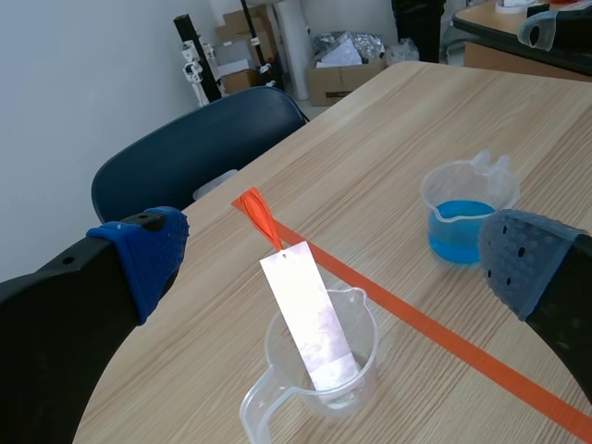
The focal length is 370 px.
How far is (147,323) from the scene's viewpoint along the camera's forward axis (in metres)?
0.462

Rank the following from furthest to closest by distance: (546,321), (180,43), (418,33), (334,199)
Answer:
(418,33)
(180,43)
(334,199)
(546,321)

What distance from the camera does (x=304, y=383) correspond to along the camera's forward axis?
348 mm

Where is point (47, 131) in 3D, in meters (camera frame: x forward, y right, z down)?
(1.107, -0.774, -0.298)

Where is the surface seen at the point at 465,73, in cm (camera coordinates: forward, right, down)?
(74.0, 34.2, -31.8)

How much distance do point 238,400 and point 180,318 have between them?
140 mm

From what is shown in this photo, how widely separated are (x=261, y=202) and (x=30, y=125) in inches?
43.50

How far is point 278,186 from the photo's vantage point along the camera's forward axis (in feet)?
1.995

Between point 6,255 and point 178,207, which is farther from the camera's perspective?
point 6,255

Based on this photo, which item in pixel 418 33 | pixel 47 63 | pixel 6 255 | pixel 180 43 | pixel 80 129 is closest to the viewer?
pixel 6 255

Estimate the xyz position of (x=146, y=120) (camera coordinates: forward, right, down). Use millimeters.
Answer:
(1503, -633, -449)

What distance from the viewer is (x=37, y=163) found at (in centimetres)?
107.6

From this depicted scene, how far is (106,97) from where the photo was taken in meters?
1.318

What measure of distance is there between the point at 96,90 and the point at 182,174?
0.831 m

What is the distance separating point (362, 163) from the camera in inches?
23.62

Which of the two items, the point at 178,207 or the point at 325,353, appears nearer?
the point at 325,353

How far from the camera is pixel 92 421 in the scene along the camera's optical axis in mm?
383

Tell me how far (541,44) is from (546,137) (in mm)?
326

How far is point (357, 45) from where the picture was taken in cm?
238.3

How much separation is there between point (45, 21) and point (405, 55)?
2.011 meters

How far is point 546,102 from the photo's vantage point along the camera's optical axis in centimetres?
60.5

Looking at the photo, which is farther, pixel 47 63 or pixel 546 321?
pixel 47 63

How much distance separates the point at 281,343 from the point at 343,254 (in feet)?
0.590
